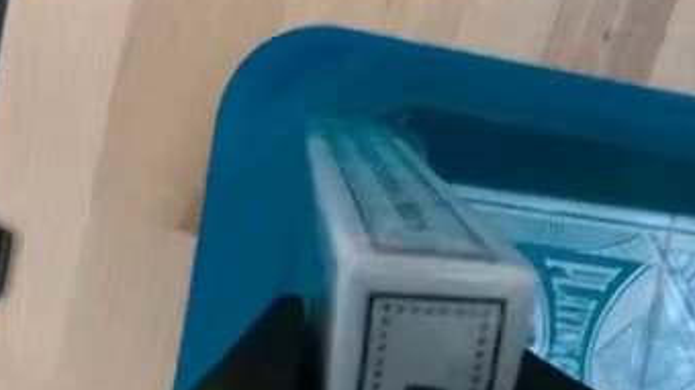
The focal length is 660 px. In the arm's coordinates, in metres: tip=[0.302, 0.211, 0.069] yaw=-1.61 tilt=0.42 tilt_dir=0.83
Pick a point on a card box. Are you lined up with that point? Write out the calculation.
Card box: at (418, 380)
Going straight down, the gripper lands at: (429, 264)
Gap right in the image ≈ 0.014 m
Gap up in the image ≈ 0.006 m (measured in the arm's xy plane; from this camera angle, the point appears below the landing spot)
Image right, in the arm's axes = (cos(yaw), sin(yaw)) = (cos(-1.61), sin(-1.61)) = (-0.039, -0.999)
Image up, in the arm's axes = (-sin(yaw), cos(yaw)) = (0.999, -0.039)
Move = gap right × image right + gap up × image up = 0.014 × (-0.039, -0.999) + 0.006 × (0.999, -0.039) = (0.005, -0.014) m
New position = tip + move = (0.302, 0.211) + (0.005, -0.014) = (0.307, 0.197) m
Length of the move = √(0.005² + (-0.014)²) = 0.015 m
Lined up (within 0.02 m)? 0.015 < 0.02, so yes
